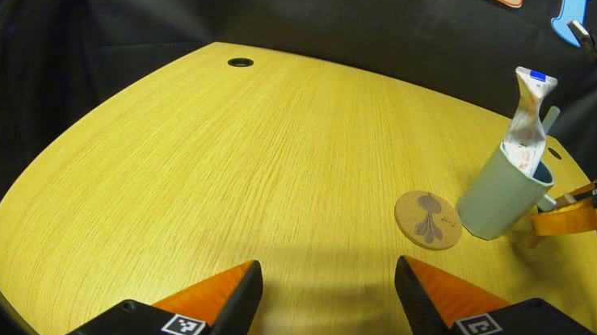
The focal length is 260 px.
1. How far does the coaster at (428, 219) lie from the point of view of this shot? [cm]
24.7 cm
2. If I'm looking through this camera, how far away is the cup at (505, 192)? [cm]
18.9 cm
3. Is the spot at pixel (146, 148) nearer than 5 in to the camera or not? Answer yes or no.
No
